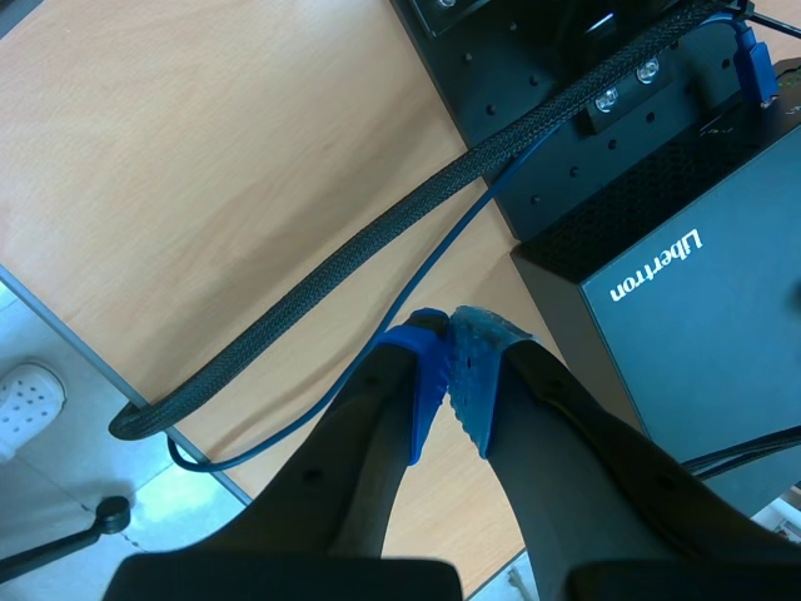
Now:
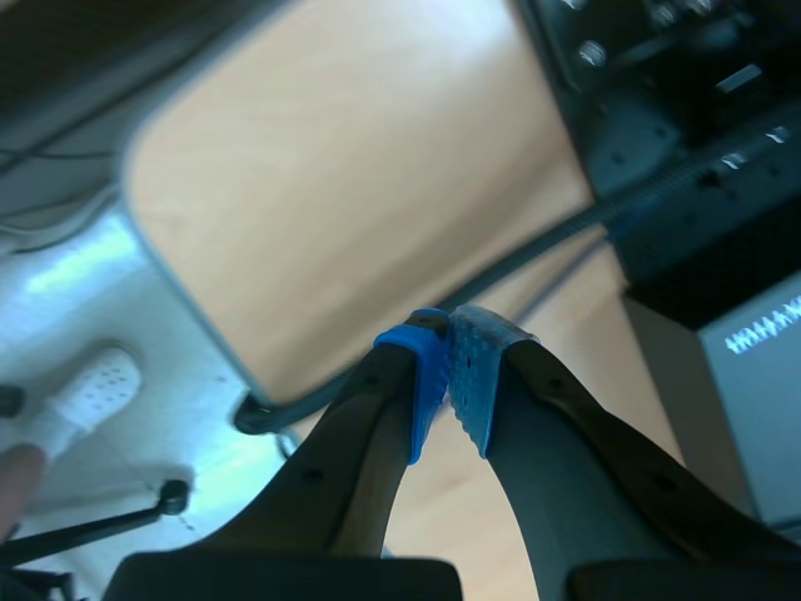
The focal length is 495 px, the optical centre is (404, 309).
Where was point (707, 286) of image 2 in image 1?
[590, 236]
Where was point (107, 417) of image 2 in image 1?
[27, 439]
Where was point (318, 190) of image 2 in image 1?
[166, 165]
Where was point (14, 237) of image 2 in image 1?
out of view
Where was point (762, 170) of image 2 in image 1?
[639, 116]
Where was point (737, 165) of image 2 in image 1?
[608, 107]
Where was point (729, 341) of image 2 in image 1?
[612, 292]
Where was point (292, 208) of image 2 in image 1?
[138, 187]
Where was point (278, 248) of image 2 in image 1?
[129, 232]
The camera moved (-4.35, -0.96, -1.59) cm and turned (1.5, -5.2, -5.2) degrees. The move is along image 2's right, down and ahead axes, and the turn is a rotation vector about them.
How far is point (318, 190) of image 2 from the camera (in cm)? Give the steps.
Same point in image 1: (166, 165)
Lens distortion: small
With the camera's turn undone = (166, 165) rotated by (-1.5, 5.2, 5.2) degrees = (233, 166)
Parallax in x = 233 - 318 = -85 px
Pixels from centre = 233 - 404 = -171 px
Depth = (focal length × move right - pixels from centre × move ahead) / parallax = (495 × (-4.35) - (-171) × (-1.59)) / (-85) = (-2153.25 - 271.89) / (-85) = -2425.14 / (-85) = 28.5 cm
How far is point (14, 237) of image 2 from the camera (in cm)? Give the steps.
Same point in image 1: out of view, so can't triangulate
Estimated depth ≈ 89.7 cm
